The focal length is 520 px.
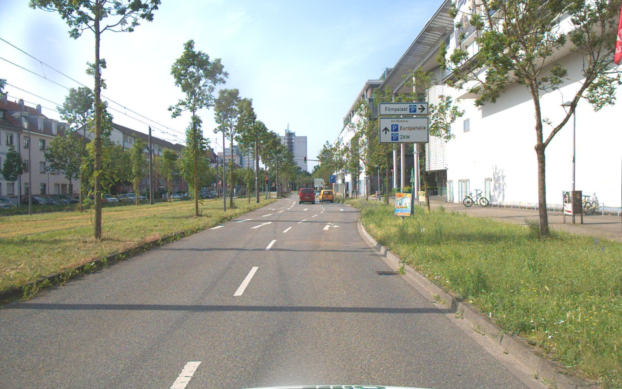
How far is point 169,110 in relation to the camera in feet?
86.7

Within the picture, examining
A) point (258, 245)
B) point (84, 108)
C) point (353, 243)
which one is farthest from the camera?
point (84, 108)

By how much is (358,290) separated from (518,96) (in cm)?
3218

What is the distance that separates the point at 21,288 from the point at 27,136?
240ft

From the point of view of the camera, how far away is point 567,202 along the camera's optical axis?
68.2 ft

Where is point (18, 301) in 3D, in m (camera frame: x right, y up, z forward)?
(-4.09, -1.45, 7.20)

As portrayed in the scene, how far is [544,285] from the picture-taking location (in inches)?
270

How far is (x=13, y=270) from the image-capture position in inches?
343

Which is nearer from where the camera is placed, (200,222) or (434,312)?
(434,312)

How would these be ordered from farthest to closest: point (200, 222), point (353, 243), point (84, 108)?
point (84, 108), point (200, 222), point (353, 243)

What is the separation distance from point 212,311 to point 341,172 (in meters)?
69.1

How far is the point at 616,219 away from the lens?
21386 millimetres

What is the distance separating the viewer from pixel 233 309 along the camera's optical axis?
22.3ft

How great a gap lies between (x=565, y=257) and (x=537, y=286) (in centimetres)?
224

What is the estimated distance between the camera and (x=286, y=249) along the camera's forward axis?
45.5 feet

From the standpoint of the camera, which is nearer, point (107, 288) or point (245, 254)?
point (107, 288)

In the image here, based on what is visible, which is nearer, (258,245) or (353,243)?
(258,245)

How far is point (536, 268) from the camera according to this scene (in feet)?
27.9

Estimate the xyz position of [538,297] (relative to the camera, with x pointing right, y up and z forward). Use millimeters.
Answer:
(2562, -1167, 6031)

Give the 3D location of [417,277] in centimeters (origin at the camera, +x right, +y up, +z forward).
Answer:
(181, -146, 932)

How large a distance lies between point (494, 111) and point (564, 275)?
35.6 metres

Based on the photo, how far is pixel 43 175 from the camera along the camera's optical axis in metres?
75.3

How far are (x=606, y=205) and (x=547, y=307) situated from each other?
2303 cm
